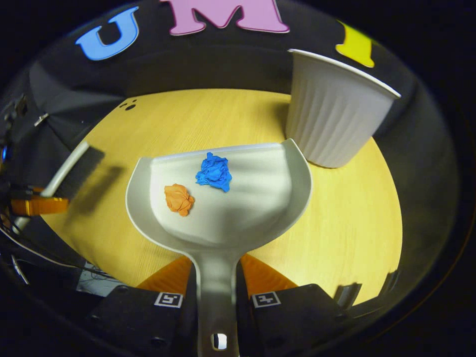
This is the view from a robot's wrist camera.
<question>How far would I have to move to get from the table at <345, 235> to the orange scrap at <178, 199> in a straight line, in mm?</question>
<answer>I'd say 237 millimeters.</answer>
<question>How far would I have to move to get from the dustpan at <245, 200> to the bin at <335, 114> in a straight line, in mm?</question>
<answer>I'd say 178 millimeters.</answer>
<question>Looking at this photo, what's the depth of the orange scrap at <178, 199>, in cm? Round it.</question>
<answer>The orange scrap at <178, 199> sits about 17 centimeters away.</answer>
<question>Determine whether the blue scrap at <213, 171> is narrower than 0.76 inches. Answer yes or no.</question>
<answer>No</answer>
